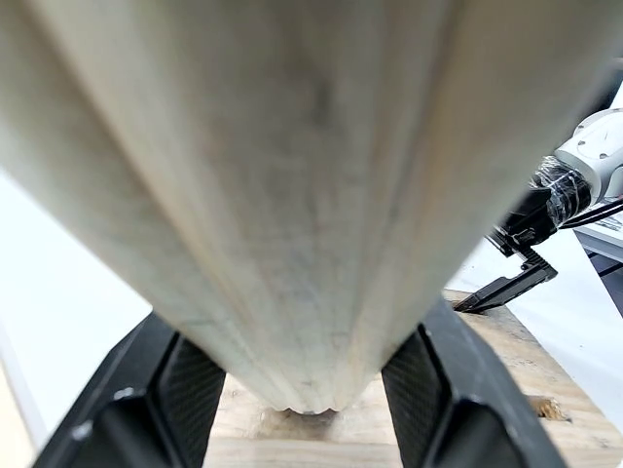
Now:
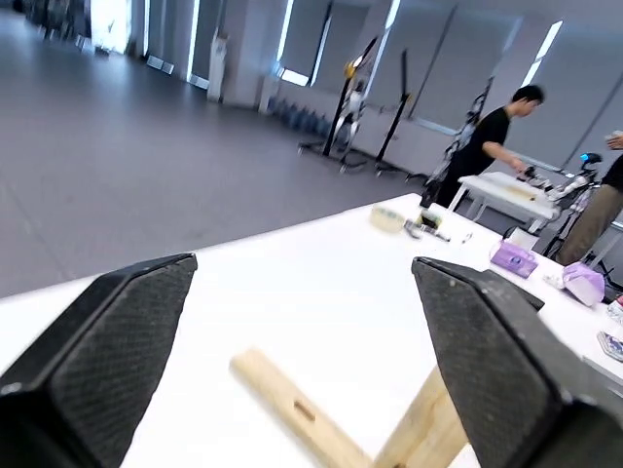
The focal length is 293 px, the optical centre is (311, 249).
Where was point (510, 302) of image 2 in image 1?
on the gripper
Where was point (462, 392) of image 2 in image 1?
on the gripper
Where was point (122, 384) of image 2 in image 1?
on the gripper
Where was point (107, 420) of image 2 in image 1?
on the gripper
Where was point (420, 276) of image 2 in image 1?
on the gripper
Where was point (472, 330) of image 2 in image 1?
on the gripper
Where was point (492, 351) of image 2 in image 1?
on the gripper
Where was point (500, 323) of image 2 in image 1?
on the gripper
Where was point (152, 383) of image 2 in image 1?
on the gripper
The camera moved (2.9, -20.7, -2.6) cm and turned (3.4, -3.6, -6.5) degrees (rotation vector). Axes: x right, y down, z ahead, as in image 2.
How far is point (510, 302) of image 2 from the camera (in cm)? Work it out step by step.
Same point in image 1: it moves with the camera, so can't triangulate
Estimated depth ≈ 6.2 cm
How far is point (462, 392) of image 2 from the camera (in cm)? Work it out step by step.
Same point in image 1: it moves with the camera, so can't triangulate
Estimated depth ≈ 6.9 cm
